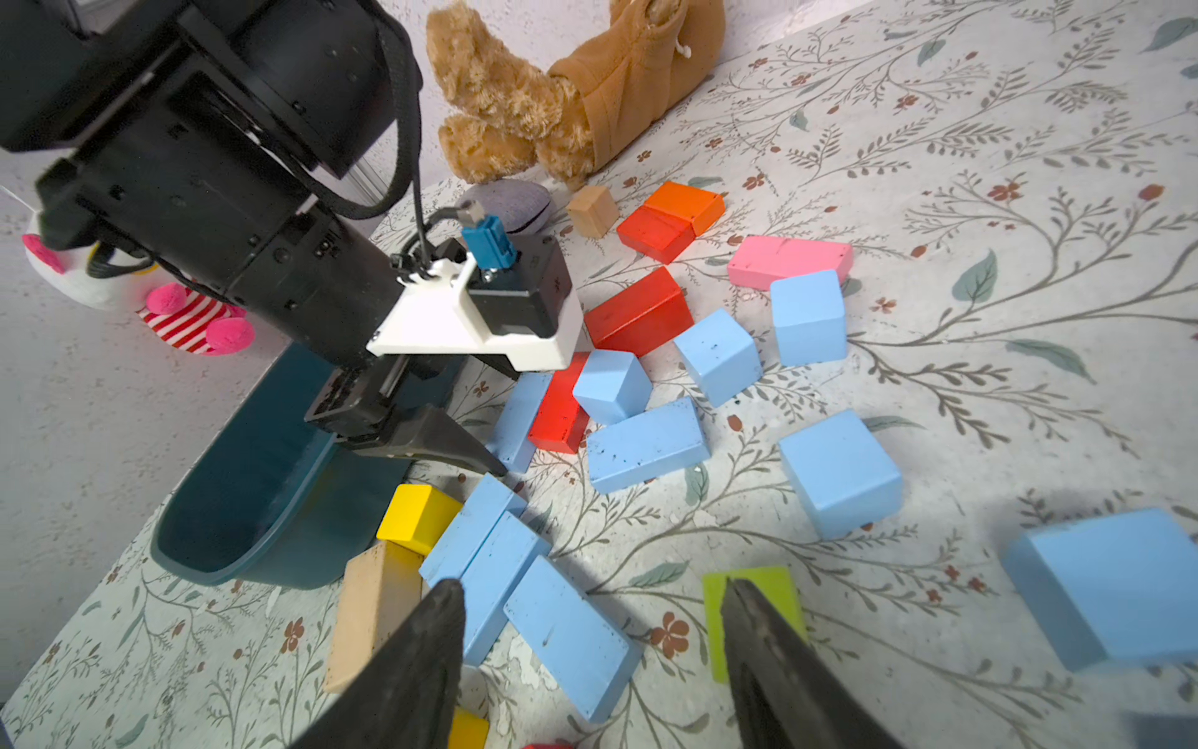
**If the camera were focused on the yellow cube seen at (422, 510), would switching to the green block seen at (780, 588) mean focusing farther away?**
No

**Consider two statements: the yellow cube seen at (422, 510) is to the right of the green block seen at (780, 588), and the yellow cube seen at (422, 510) is to the left of the green block seen at (780, 588). Which statement holds, the second claim or the first claim?**
The second claim

**Trimming a strip off just one side edge, which side, left or right, would you crop to cut out the green block seen at (780, 588) but keep the yellow cube seen at (422, 510)?**
Right

**Is it true that the green block seen at (780, 588) is closer to the camera than the yellow cube seen at (422, 510)?**
Yes

